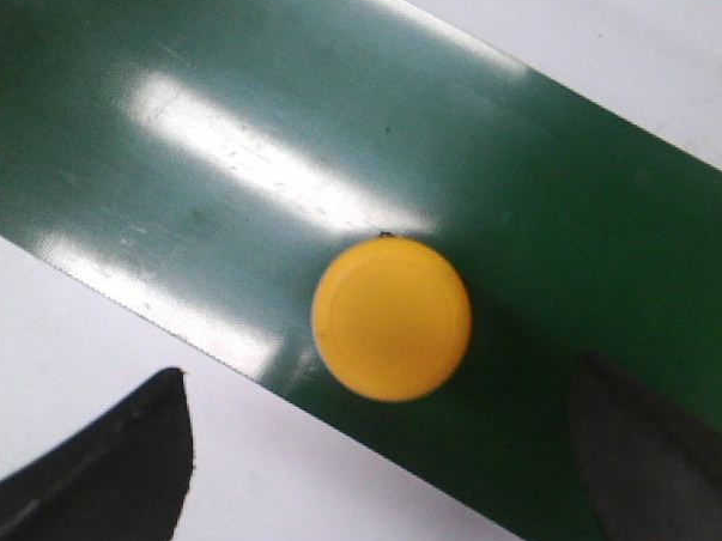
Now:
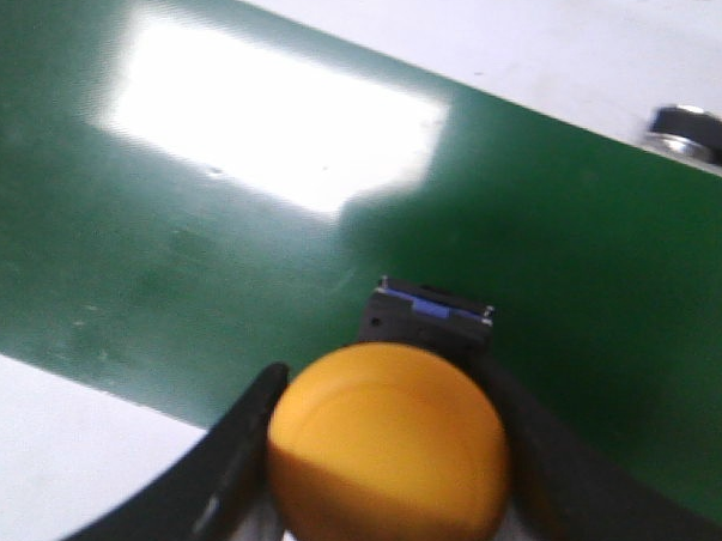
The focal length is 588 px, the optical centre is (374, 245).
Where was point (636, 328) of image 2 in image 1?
out of view
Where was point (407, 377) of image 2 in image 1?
moved
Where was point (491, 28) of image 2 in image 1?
[653, 87]
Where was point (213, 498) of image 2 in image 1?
on the gripper
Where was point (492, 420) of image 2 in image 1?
on the gripper
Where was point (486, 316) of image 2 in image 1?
moved
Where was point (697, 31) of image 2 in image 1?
out of view
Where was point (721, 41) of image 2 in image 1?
out of view
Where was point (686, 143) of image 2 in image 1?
out of view
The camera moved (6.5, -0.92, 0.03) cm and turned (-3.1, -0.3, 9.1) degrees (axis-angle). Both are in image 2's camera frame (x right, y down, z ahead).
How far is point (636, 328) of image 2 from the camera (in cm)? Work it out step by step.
Same point in image 1: out of view, so can't triangulate
Depth ≈ 21.0 cm
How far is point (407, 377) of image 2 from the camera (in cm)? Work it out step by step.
Same point in image 1: it moved, so can't triangulate
Depth ≈ 9.0 cm
